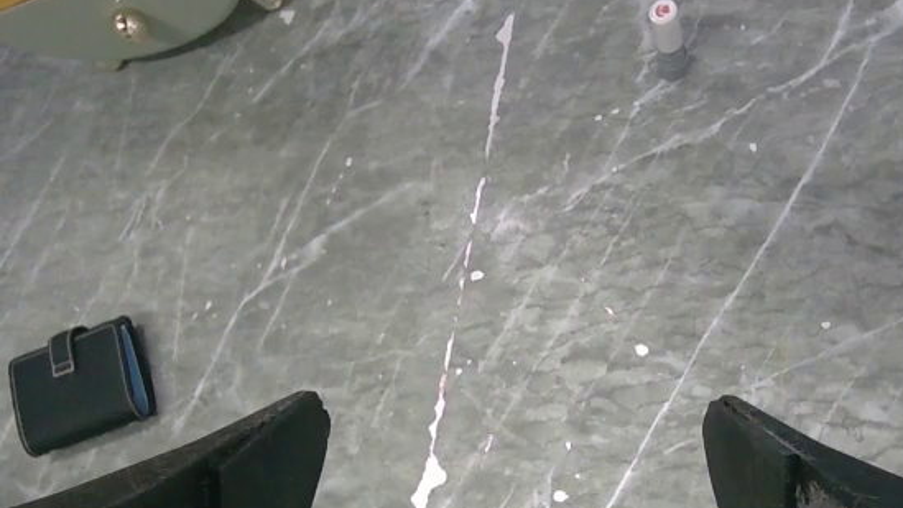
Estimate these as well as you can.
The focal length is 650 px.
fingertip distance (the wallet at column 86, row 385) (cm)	44
